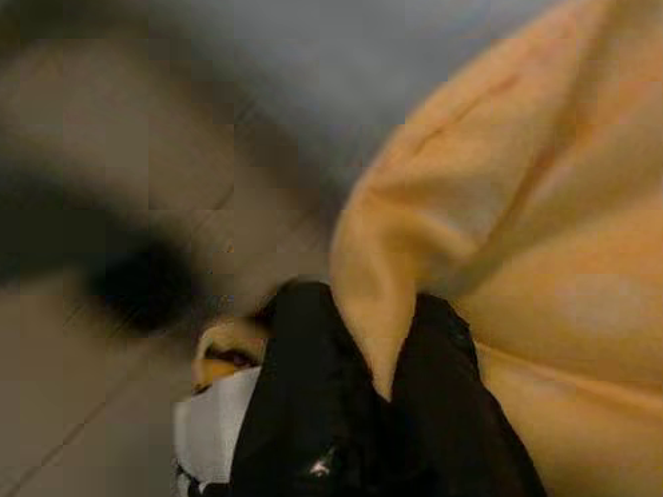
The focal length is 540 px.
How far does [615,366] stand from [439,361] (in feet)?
0.094

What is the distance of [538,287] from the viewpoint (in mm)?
81

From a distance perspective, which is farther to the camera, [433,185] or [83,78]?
[83,78]

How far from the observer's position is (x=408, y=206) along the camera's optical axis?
0.243 feet

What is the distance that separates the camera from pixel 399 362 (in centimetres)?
6.8

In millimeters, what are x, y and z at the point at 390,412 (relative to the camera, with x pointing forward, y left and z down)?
(64, -7, 20)

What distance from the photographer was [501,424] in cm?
6.5

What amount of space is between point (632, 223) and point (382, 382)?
0.045m

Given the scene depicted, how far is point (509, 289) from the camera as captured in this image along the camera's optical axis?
3.23 inches

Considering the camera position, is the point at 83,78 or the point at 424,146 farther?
the point at 83,78

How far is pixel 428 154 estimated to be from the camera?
0.076 meters

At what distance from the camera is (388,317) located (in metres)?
0.068

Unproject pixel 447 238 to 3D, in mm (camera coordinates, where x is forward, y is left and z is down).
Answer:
(75, -16, -1)

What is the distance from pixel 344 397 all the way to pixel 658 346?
45 mm

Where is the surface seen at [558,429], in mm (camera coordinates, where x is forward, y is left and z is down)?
(76, -32, 26)

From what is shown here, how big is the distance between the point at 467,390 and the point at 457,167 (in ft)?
0.097

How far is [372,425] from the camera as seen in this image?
62 mm

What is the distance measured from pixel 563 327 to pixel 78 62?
0.966 metres

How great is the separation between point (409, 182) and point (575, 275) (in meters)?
0.029

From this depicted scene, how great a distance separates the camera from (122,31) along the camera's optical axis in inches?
31.67
